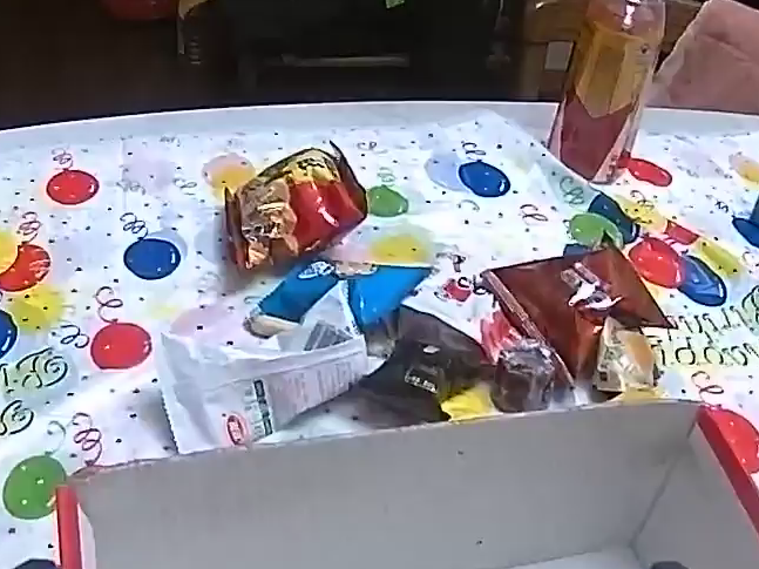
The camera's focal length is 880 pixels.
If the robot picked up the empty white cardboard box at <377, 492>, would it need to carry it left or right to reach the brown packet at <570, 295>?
right
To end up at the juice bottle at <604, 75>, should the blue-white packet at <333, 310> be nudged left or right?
right
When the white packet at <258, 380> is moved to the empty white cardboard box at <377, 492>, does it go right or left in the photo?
right
